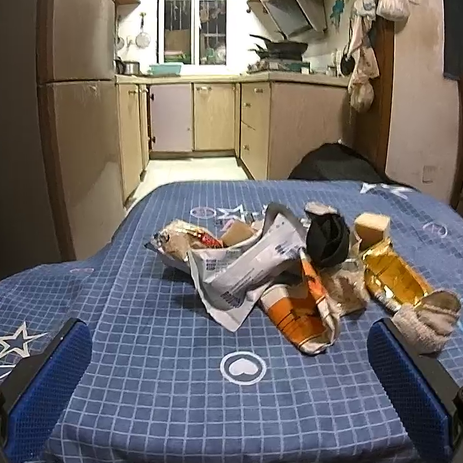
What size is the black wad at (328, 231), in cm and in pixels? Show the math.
Physical size: about 5.7 cm
Edges: (328, 210), (328, 270)
Apparent size = 270 - 210 = 60 px
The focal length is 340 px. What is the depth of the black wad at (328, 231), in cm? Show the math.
Depth = focal length * physical size / apparent size = 340 * 5.7 / 60 = 32.3 cm
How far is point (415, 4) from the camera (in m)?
1.30
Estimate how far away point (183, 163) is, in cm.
307.2
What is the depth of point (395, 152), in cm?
161.0
